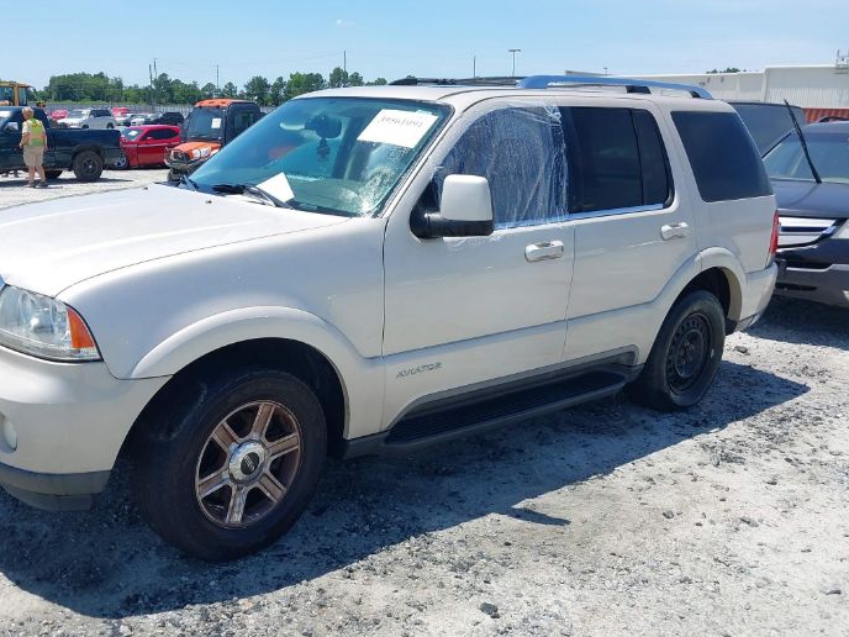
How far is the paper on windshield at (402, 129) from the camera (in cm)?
402.3
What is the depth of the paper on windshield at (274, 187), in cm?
404.3
